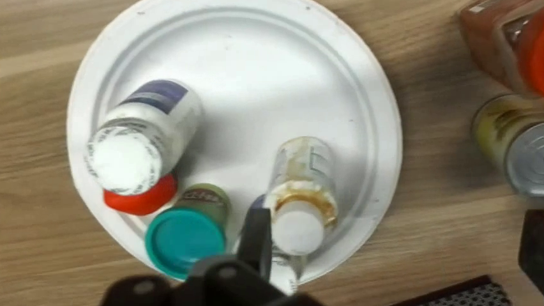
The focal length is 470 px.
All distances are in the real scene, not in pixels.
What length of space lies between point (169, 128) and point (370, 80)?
0.400 ft

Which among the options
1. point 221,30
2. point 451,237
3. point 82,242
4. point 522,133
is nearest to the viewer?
point 522,133

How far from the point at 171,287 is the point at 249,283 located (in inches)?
0.74

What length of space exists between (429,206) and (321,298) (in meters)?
0.114

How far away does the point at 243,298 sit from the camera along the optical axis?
10.4cm

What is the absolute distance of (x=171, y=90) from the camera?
0.294 m

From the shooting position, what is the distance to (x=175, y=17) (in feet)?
0.929

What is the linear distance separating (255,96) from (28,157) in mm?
171

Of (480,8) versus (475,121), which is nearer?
(480,8)

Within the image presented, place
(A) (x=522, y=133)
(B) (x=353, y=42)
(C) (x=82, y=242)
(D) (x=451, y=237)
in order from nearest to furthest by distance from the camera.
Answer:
(A) (x=522, y=133)
(B) (x=353, y=42)
(D) (x=451, y=237)
(C) (x=82, y=242)

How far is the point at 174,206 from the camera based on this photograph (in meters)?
0.302

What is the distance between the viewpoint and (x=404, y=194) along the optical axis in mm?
329

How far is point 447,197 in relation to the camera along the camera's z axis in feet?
1.072

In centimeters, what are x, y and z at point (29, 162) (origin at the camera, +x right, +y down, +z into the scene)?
(-17.3, 0.7, 35.1)

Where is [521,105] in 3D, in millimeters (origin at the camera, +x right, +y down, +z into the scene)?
(153, -29, 275)

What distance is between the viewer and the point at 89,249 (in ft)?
1.225

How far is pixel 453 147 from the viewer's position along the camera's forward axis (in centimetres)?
31.2

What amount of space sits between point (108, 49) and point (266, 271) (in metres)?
0.205

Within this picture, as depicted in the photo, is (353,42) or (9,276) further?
(9,276)

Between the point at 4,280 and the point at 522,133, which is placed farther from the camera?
the point at 4,280

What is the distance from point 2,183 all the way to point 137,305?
1.005ft

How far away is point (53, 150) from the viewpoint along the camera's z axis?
13.58 inches

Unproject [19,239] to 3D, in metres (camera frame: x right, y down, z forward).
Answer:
(-0.193, 0.067, 0.376)
